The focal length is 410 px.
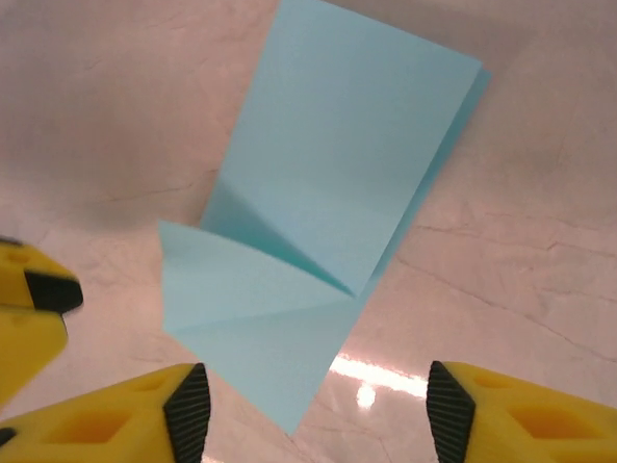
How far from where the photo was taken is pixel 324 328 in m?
0.192

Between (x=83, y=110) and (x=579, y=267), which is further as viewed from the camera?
(x=83, y=110)

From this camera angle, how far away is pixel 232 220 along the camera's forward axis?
0.685 ft

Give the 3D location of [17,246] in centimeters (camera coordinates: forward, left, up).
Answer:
(18.9, 13.5, -0.7)

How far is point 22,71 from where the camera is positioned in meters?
0.273

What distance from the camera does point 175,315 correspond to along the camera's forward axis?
0.762 feet

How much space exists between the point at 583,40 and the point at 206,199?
17.3 cm

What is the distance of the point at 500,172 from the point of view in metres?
0.151

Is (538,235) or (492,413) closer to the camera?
(492,413)

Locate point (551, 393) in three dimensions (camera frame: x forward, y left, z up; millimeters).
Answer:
(72, -43, -29)

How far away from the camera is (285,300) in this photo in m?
0.200

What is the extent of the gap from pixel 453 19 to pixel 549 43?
1.38 inches

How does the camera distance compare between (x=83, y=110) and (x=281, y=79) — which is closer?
(x=281, y=79)

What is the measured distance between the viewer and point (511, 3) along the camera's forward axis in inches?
5.63

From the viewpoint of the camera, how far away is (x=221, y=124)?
20.5 centimetres

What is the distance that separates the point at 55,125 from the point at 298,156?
0.593ft

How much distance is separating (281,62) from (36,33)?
18.7cm

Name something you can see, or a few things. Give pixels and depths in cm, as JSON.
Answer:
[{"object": "paper", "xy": [337, 176], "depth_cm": 18.0}]
